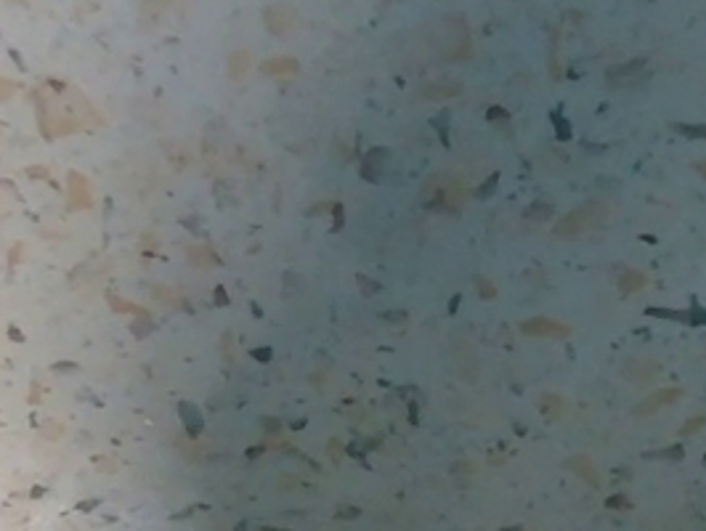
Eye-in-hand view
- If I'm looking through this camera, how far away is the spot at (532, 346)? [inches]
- I'd estimate 3.3 in.
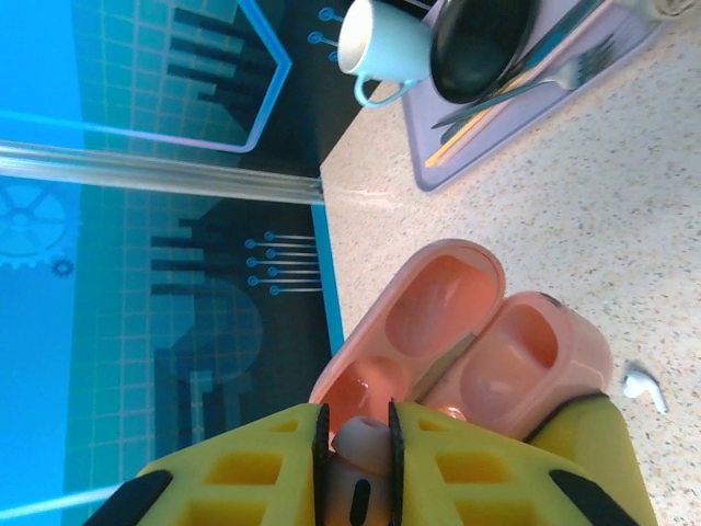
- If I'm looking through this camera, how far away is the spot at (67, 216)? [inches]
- I'd estimate 27.0 in.
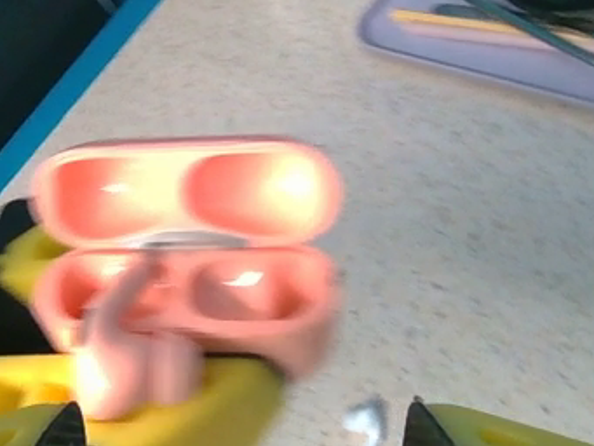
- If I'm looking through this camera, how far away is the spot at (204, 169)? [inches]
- I'd estimate 5.2 in.
